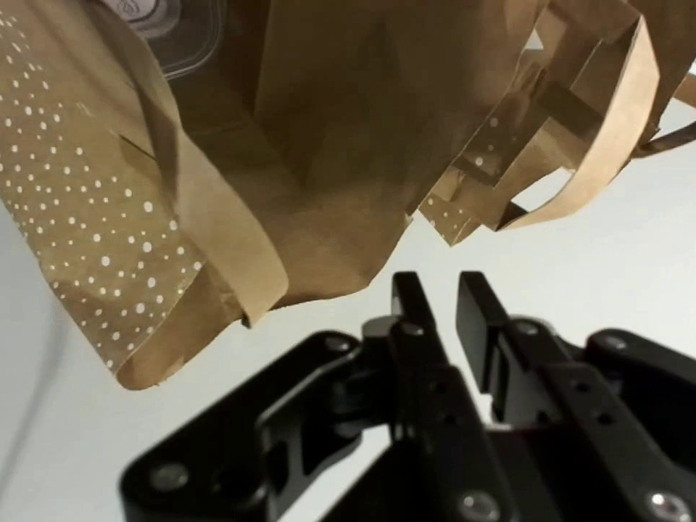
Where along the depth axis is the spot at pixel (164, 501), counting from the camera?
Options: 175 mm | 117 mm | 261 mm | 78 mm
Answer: 78 mm
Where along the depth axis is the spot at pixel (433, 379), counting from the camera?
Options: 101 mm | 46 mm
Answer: 101 mm
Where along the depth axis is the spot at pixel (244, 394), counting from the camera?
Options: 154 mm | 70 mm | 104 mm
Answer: 104 mm
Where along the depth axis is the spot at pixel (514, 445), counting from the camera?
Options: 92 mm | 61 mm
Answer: 92 mm
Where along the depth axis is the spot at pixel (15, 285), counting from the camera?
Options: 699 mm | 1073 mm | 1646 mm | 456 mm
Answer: 699 mm
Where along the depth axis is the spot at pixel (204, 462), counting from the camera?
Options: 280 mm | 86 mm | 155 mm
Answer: 86 mm
